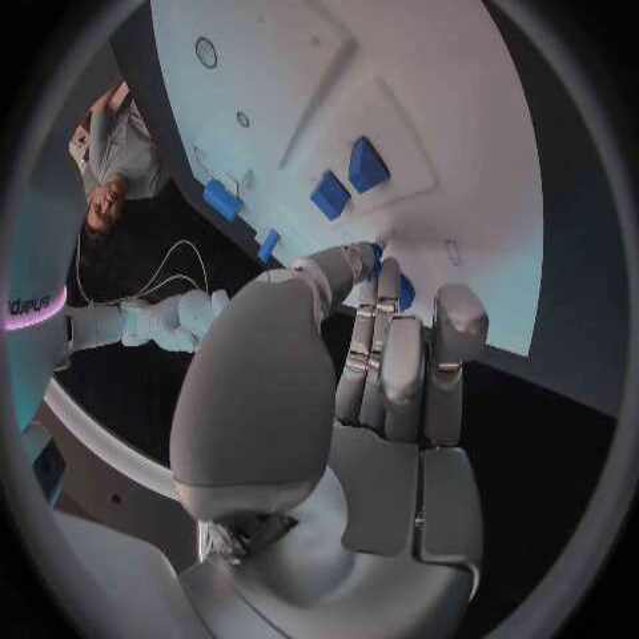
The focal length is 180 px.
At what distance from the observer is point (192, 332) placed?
1.082 feet

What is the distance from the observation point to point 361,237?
0.165m

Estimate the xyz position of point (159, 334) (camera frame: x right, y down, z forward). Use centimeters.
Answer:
(-37.0, 2.6, 31.2)

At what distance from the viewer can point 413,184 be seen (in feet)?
0.261

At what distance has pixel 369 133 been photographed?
7.0 cm

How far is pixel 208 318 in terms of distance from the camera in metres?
0.337

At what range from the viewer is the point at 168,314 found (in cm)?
31.2

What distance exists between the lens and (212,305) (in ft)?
1.112

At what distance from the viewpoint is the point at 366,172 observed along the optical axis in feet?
0.252

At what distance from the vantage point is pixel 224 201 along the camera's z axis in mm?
232
